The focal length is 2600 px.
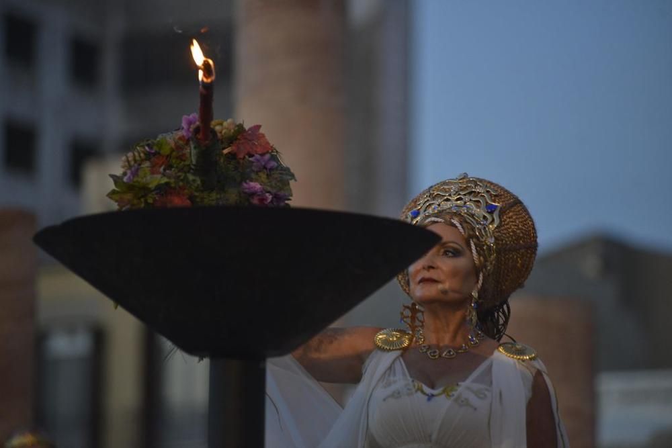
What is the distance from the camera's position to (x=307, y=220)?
5363 millimetres

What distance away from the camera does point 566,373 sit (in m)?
18.8

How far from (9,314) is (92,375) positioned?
87.7 feet

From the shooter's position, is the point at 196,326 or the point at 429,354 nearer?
the point at 196,326

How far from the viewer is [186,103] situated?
216ft

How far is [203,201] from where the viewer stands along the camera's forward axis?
607 cm

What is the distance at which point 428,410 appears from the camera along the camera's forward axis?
7367mm

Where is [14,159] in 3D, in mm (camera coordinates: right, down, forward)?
(-7680, -1541, 62187)

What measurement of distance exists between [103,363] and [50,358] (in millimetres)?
2676

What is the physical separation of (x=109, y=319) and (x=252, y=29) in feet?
90.4

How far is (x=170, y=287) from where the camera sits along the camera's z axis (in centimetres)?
554

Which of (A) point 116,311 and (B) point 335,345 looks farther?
(A) point 116,311

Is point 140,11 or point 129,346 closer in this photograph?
point 129,346

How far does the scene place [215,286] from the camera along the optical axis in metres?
5.48

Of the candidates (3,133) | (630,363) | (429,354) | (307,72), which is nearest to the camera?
(429,354)

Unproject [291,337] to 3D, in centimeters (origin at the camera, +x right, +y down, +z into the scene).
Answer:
(-10, 25, 582)

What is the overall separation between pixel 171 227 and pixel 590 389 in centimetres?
1400

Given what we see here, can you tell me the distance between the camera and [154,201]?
6066 millimetres

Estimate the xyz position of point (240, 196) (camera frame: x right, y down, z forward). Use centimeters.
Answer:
(-22, -7, 615)

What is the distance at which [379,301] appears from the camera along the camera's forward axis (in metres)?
31.7

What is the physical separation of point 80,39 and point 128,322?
23.0m

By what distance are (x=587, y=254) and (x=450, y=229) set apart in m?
35.3

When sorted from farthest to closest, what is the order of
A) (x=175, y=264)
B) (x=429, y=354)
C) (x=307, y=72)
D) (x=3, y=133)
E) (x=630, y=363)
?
1. (x=3, y=133)
2. (x=630, y=363)
3. (x=307, y=72)
4. (x=429, y=354)
5. (x=175, y=264)
